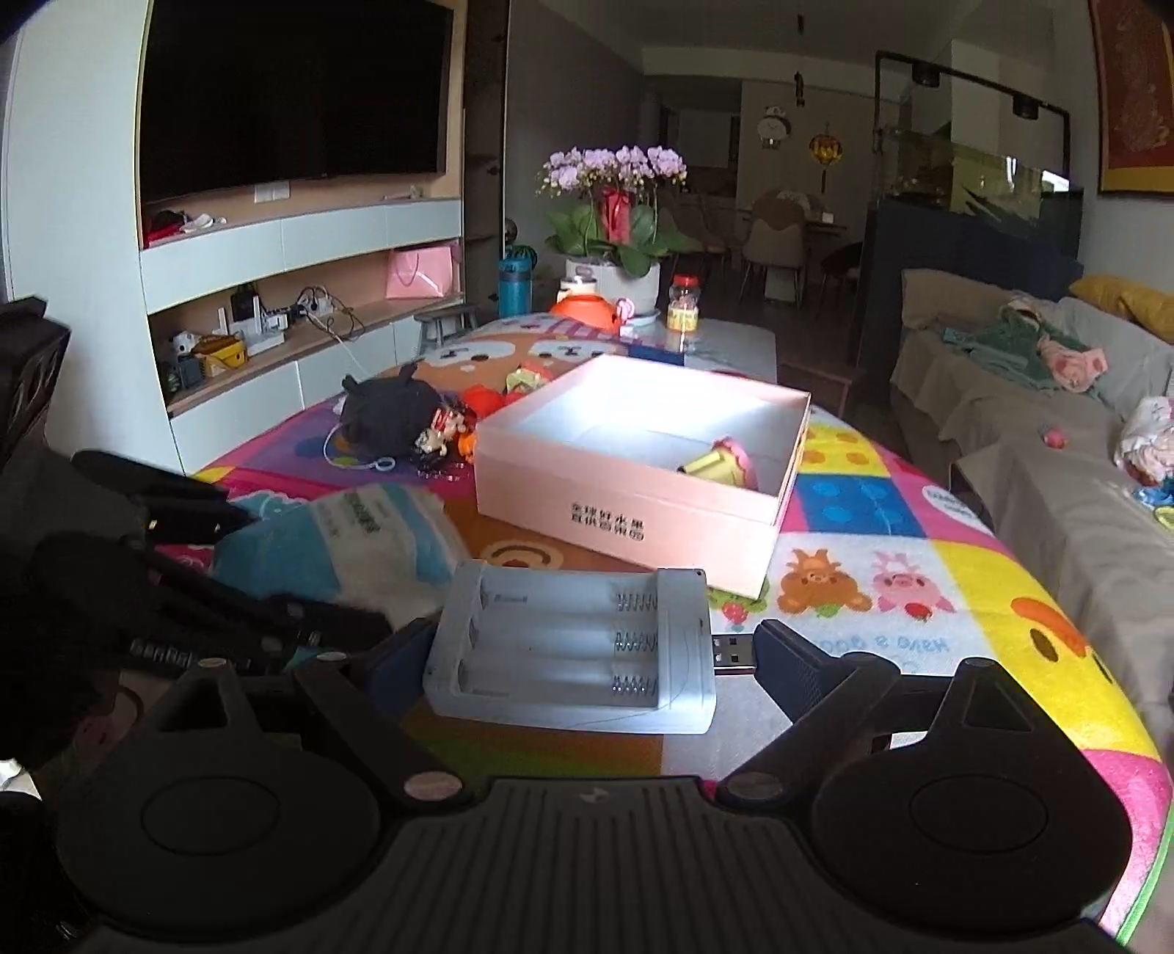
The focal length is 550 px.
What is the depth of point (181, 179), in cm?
113.2
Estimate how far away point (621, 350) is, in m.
0.68
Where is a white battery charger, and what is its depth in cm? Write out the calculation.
Location: (571, 646)
Endpoints: (432, 645), (712, 653)
Size in the image = √((712 - 432)² + (653 - 645)²) = 280 px
Physical size ≈ 6.2 cm
Distance from the camera = focal length × physical size / size in the image = 550 × 6.2 / 280 = 12.2 cm
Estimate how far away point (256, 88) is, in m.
1.23
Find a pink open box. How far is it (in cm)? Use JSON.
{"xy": [638, 478], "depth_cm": 30.8}
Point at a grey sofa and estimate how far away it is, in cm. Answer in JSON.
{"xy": [1027, 441], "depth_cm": 80.8}
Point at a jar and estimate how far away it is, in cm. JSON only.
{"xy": [682, 305], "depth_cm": 135.0}
